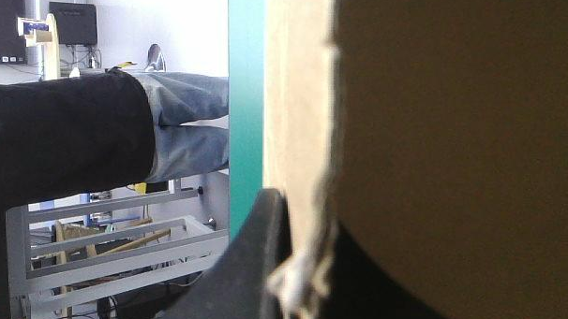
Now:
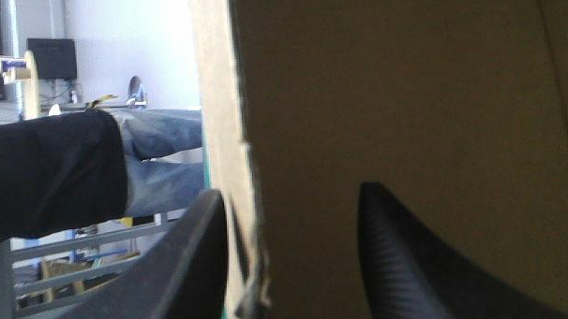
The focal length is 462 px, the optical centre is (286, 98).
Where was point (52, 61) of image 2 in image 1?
[72, 25]
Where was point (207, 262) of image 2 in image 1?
on the gripper
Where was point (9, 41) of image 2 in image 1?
[31, 4]
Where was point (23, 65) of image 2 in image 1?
[46, 27]
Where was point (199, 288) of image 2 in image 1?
on the gripper
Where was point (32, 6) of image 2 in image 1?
out of view
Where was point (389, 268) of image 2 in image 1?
on the gripper
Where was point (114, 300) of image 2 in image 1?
on the gripper
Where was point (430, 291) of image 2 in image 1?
on the gripper
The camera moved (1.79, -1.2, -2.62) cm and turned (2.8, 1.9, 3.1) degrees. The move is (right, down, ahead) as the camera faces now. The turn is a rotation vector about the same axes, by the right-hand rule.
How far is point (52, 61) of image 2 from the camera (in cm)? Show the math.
Same point in image 1: (72, 25)
Lens distortion: small
Corrected for the turn = (72, 25) rotated by (-2.8, -1.9, -3.1) degrees = (51, 59)
Parallax in y = 59 - 61 = -2 px, too small to triangulate
Estimated depth ≈ 450.3 cm
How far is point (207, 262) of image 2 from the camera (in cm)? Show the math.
Same point in image 1: it moves with the camera, so can't triangulate
Estimated depth ≈ 9.5 cm
